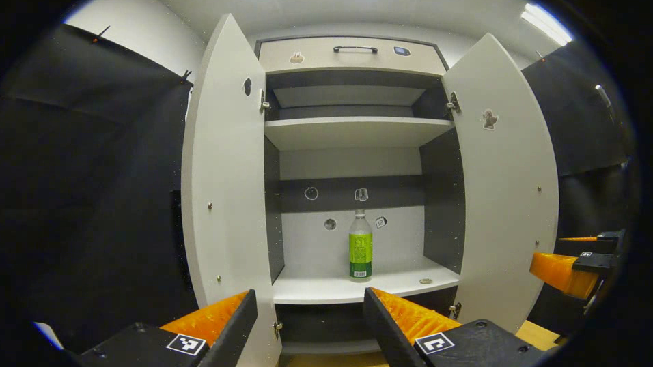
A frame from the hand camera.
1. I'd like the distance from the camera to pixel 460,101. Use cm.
About 41.4 cm
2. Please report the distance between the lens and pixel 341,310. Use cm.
About 62.1 cm
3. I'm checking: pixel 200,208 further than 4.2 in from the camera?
Yes
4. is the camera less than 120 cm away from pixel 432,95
Yes
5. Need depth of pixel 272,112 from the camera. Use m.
About 0.549 m
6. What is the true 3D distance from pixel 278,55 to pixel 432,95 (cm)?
About 44.4 cm
